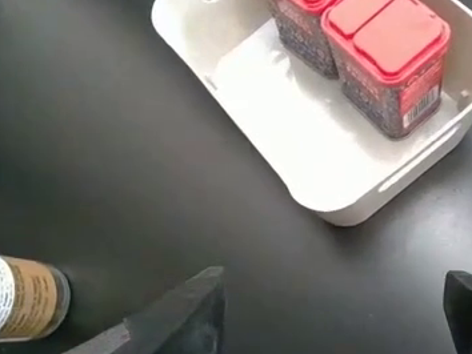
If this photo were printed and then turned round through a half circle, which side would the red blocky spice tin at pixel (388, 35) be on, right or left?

Left

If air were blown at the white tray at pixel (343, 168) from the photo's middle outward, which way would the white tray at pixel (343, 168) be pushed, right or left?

Right

